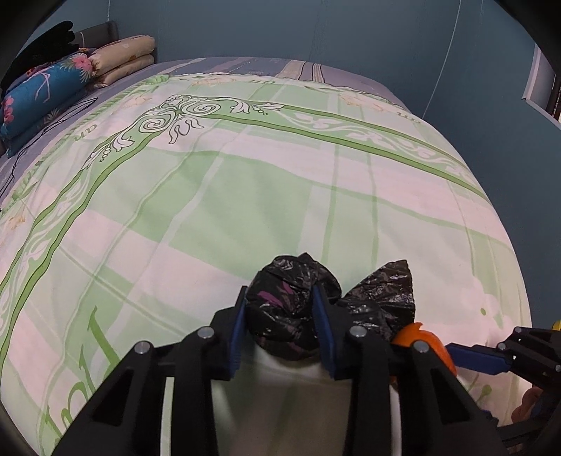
### I'd like the distance from the camera to the spot at (429,273). In centimeters, please. Round it.
16 centimetres

### Along the viewing direction, how far away is the spot at (336,99) in centimeters? Round it.
36 centimetres

### Which is closest to the camera between the spot at (234,399) and the spot at (264,155)?
the spot at (234,399)

### Depth-wise, the spot at (134,393) or the spot at (289,356): which comes first?
the spot at (134,393)

### Straight-line distance, the spot at (336,99) to the spot at (324,303) in centimeters? Round it.
42 centimetres

### Calculate the distance from the spot at (134,393) to the spot at (289,356). In centimeters, please. Round it.
8 centimetres

